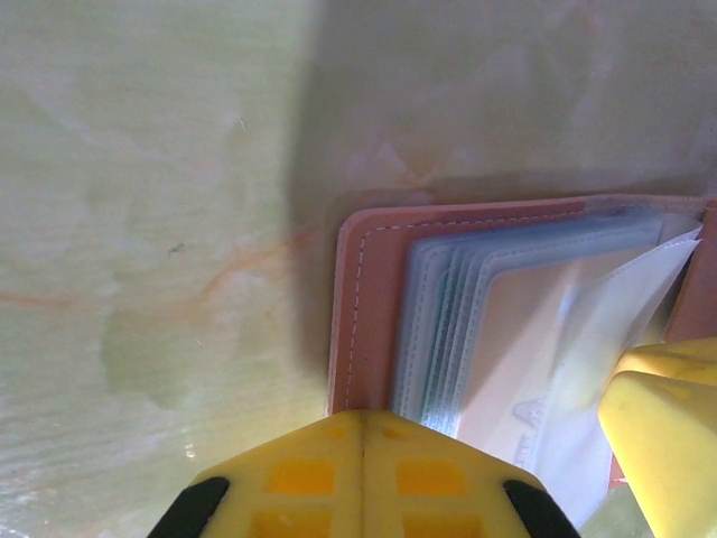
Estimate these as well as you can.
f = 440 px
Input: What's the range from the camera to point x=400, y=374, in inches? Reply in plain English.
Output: Its depth is about 3.5 inches.
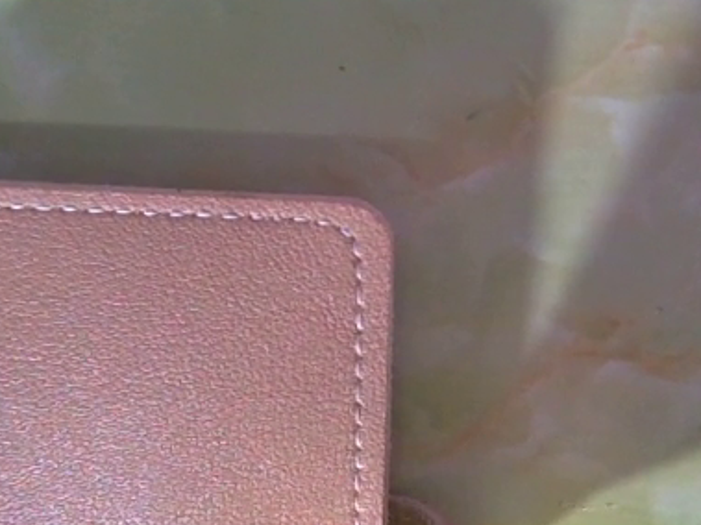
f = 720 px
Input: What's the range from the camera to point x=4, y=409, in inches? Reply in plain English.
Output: Its depth is about 3.6 inches.
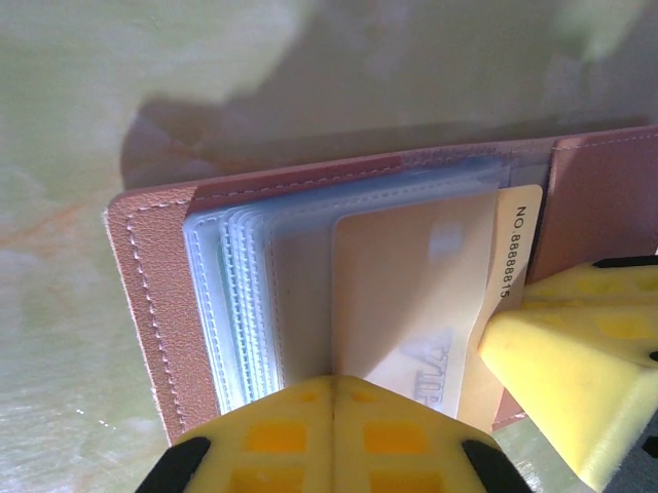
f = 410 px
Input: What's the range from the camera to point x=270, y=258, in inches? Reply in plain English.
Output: Its depth is about 2.9 inches.
